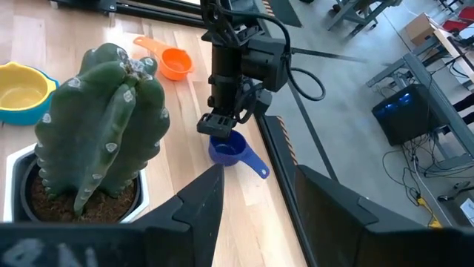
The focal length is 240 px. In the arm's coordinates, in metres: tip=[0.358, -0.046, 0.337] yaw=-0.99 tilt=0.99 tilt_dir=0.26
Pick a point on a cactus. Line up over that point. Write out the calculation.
Cactus: pixel (97, 127)
Going straight down, the gripper lands at: (148, 250)
Offset right in the picture ≈ -0.073 m
Offset up in the picture ≈ 0.020 m
Picture right, in the arm's axes = (cos(yaw), sin(yaw)) = (cos(-0.99), sin(-0.99)) = (0.549, -0.836)
Picture up, in the arm's axes = (-sin(yaw), cos(yaw)) = (0.836, 0.549)
Move = offset right × picture right + offset up × picture up = -0.073 × (0.549, -0.836) + 0.020 × (0.836, 0.549) = (-0.023, 0.072) m
Target = tip + move = (0.358, -0.046) + (-0.023, 0.072) = (0.335, 0.026) m
Length of the move = √((-0.023)² + 0.072²) = 0.076 m
Lined up to begin with (within 0.02 m)? 0.076 ≥ 0.02, so no
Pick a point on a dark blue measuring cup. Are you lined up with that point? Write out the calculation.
Dark blue measuring cup: pixel (227, 151)
Going straight down, the gripper lands at: (148, 250)
Offset right in the picture ≈ 0.122 m
Offset up in the picture ≈ 0.193 m
Picture right, in the arm's axes = (cos(yaw), sin(yaw)) = (cos(-0.99), sin(-0.99)) = (0.549, -0.836)
Picture up, in the arm's axes = (-sin(yaw), cos(yaw)) = (0.836, 0.549)
Move = offset right × picture right + offset up × picture up = 0.122 × (0.549, -0.836) + 0.193 × (0.836, 0.549) = (0.228, 0.004) m
Target = tip + move = (0.358, -0.046) + (0.228, 0.004) = (0.586, -0.042) m
Length of the move = √(0.228² + 0.004²) = 0.228 m
Lined up (within 0.02 m)? 0.228 ≥ 0.02, so no
